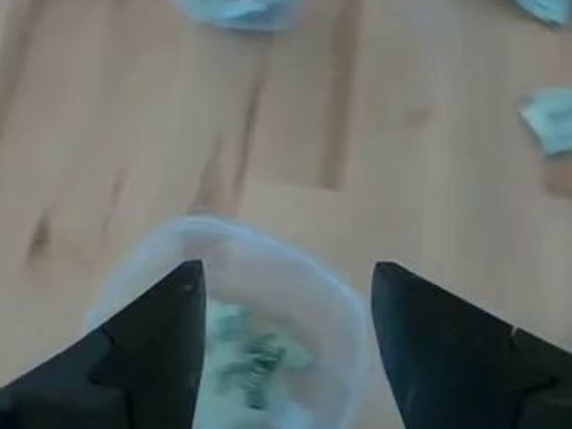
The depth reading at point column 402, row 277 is 0.10 meters.
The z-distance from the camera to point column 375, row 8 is 0.27 meters.
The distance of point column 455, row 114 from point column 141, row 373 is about 0.22 meters.
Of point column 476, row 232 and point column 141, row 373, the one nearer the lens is point column 141, row 373.
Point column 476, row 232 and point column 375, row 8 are 0.13 meters apart.
